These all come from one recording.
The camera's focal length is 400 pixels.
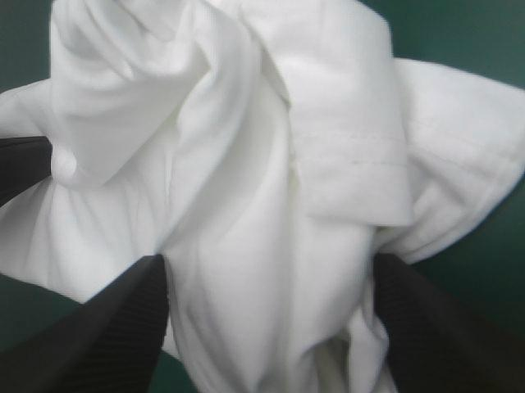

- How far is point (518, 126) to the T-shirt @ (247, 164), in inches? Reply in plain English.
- About 2.6 inches apart.
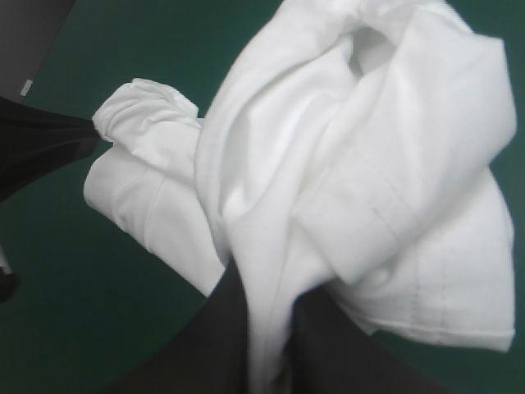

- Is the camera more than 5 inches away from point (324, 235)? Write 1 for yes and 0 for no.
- 0
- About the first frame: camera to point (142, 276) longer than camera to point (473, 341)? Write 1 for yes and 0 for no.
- 1
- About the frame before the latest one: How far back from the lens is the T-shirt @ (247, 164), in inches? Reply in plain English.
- The camera is 4.4 inches from the T-shirt @ (247, 164).
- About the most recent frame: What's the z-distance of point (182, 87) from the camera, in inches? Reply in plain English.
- Maybe 17.5 inches.
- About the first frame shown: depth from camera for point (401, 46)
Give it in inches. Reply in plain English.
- Looks like 4.5 inches.
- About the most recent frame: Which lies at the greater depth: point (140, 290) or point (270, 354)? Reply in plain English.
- Farther: point (140, 290)
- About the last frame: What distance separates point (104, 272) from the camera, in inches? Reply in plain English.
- 16.5 inches, roughly.
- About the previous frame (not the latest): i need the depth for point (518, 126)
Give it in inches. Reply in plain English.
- It's about 3.8 inches away.
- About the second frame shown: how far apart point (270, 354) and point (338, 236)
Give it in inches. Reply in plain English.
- Around 1.2 inches, point to point.
